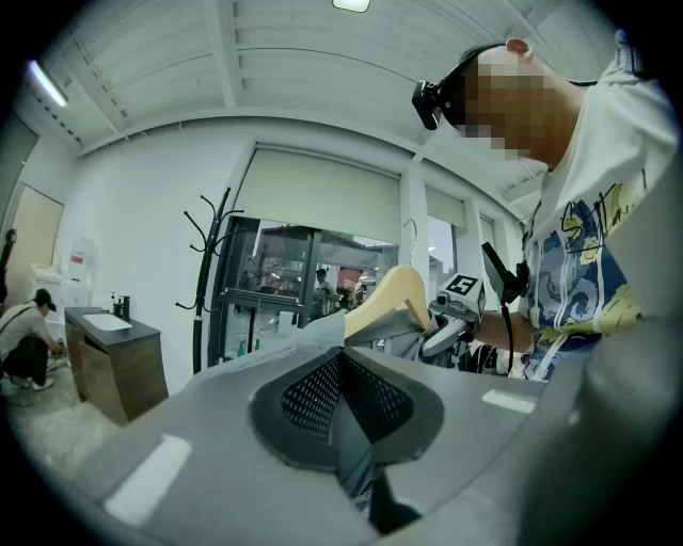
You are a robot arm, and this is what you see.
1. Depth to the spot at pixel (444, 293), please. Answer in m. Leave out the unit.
0.28
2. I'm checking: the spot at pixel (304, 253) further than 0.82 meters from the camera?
Yes.
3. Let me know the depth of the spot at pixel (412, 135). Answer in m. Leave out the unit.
1.26
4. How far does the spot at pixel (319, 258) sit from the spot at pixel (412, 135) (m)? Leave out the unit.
1.55
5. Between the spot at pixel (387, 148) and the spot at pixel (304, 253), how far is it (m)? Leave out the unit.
1.32
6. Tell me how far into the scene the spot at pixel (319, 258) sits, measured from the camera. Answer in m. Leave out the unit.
1.38
